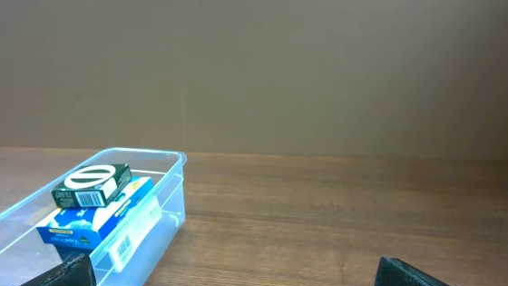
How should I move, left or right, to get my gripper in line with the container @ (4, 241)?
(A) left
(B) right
(A) left
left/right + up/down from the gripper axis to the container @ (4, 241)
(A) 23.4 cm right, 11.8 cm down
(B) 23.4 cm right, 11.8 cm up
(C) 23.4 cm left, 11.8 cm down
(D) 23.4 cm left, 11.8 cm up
(C) 23.4 cm left, 11.8 cm down
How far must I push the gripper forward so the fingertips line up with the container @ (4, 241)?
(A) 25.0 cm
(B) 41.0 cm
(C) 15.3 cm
(C) 15.3 cm
